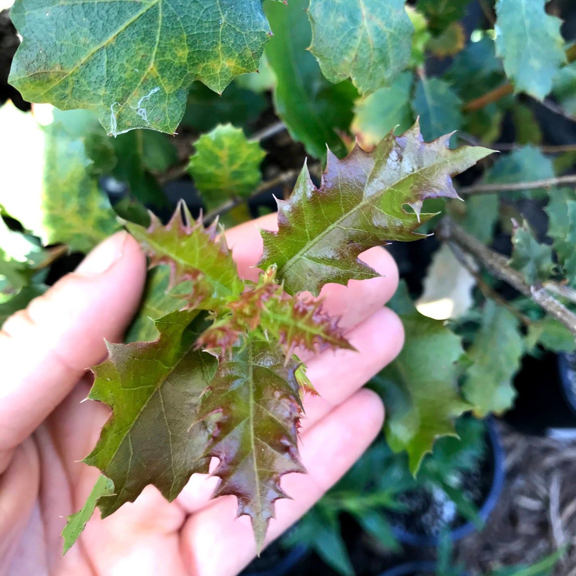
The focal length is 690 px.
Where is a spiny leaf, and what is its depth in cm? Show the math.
Pixel: (360, 208)
Endpoints: (260, 265), (485, 148)
Size in pixels = √((485 − 260)² + (265 − 148)²) = 254 px
True size ≈ 7.2 cm
Depth = focal length × true size ÷ size in pixels = 690 × 7.2 ÷ 254 = 19.6 cm
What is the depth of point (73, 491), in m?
0.268
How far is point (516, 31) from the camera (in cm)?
22.6
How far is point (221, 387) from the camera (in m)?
0.197
